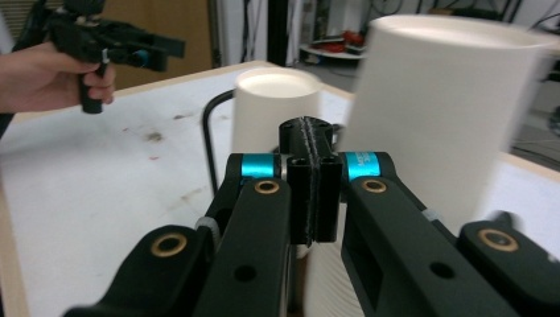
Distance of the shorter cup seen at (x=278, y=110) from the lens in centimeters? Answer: About 17.3 cm from the camera.
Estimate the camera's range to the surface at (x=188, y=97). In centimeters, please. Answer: 53.0 cm.
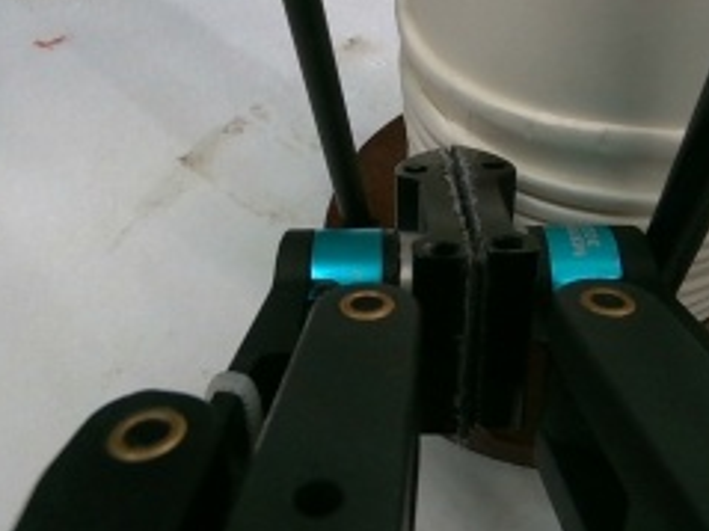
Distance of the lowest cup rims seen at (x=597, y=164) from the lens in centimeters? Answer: About 8.8 cm from the camera.
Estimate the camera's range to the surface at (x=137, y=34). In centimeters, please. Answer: 23.2 cm.
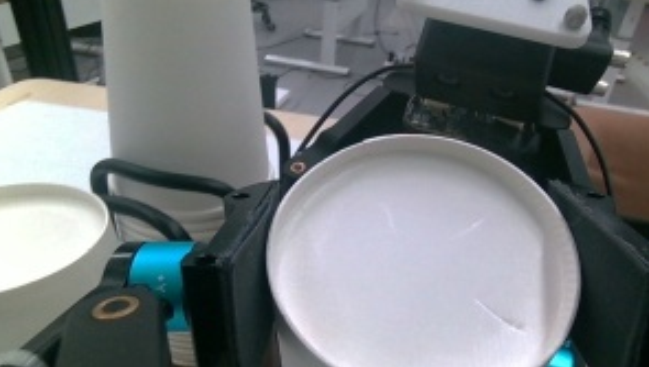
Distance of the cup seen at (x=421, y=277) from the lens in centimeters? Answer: About 8.5 cm from the camera.
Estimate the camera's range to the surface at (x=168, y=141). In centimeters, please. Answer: 19.5 cm.
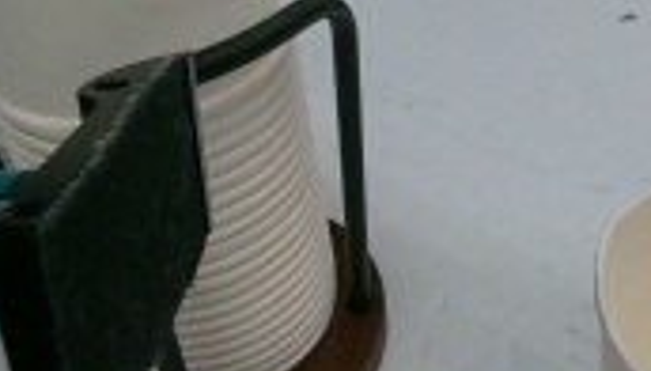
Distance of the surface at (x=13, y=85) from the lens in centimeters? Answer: About 18.7 cm from the camera.
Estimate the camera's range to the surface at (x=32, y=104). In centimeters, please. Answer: 18.7 cm.
